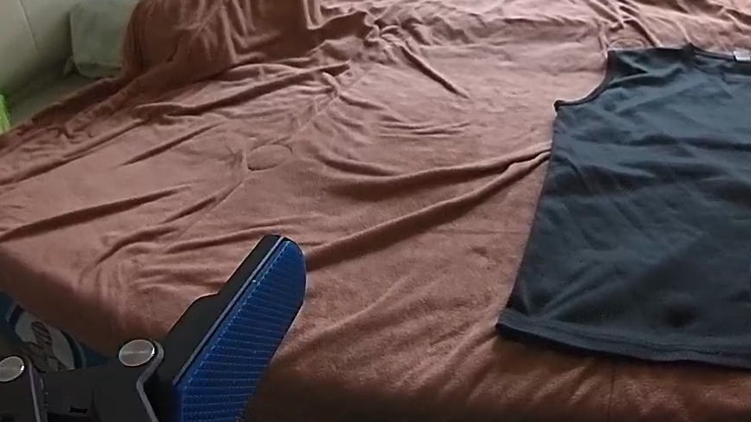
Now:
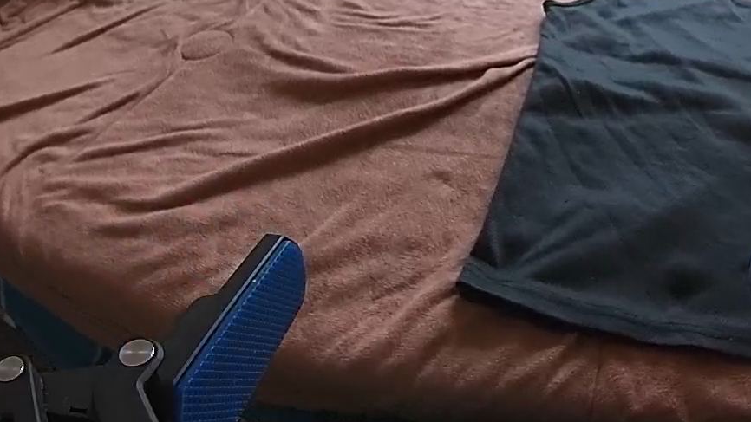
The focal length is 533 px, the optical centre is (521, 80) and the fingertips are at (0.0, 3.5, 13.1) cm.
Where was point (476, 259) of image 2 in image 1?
[511, 309]
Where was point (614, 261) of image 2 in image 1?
[621, 302]
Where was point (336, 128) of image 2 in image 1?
[389, 220]
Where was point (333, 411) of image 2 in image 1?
out of view
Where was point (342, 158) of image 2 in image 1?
[397, 242]
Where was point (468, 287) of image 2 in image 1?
[506, 328]
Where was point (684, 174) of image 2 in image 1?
[679, 232]
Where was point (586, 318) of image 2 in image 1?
[601, 345]
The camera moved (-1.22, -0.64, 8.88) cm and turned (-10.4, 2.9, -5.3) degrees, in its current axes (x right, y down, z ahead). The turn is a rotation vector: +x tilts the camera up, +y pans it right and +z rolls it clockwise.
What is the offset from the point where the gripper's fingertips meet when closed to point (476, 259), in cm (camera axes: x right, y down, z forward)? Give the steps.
Match in image 1: (511, 309)
Lens distortion: too large to triangulate
Depth ≈ 28.5 cm
Right of the camera ≈ -2.5 cm
Down from the camera ≈ 10.0 cm
From the fingertips = (right, down, depth) − fingertips = (-2.5, 10.0, 28.5) − (0.0, 3.5, 13.1) = (-2.5, 6.5, 15.4) cm
Between the fingers? no
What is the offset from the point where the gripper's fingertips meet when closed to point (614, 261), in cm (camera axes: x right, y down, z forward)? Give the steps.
Match in image 1: (621, 302)
Lens distortion: too large to triangulate
Depth ≈ 29.1 cm
Right of the camera ≈ 5.4 cm
Down from the camera ≈ 10.4 cm
From the fingertips = (right, down, depth) − fingertips = (5.4, 10.4, 29.1) − (0.0, 3.5, 13.1) = (5.4, 6.9, 16.0) cm
Between the fingers? no
